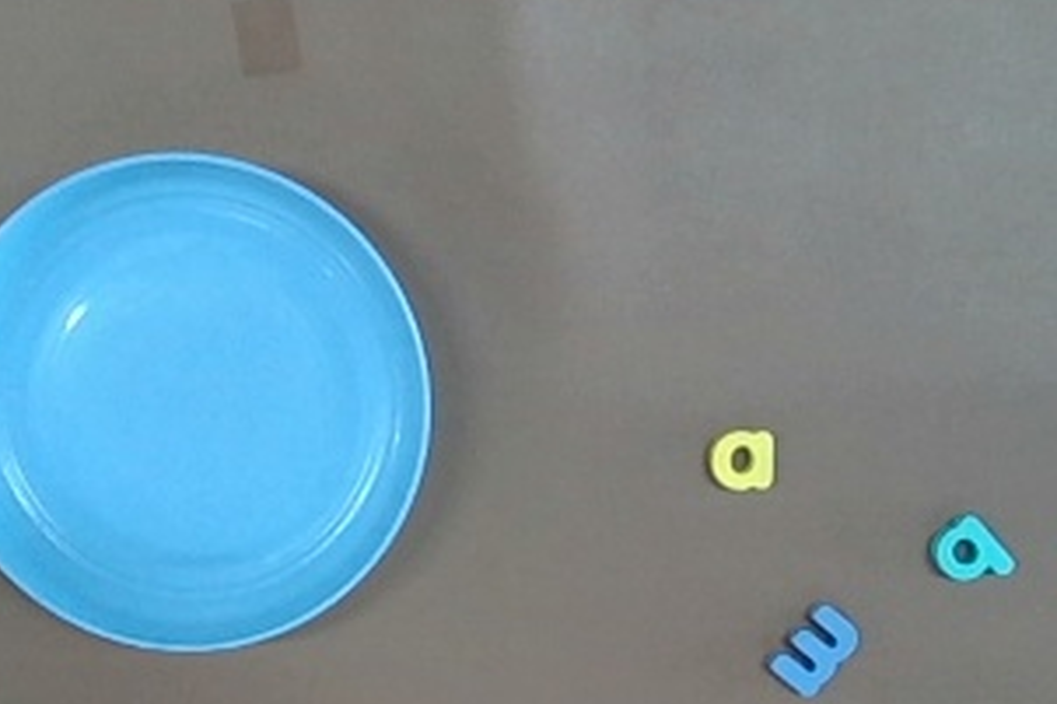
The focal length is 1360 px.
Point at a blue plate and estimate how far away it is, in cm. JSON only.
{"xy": [176, 366], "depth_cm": 55.4}
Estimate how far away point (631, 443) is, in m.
0.567
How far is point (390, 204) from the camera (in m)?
0.549
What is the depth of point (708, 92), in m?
0.542
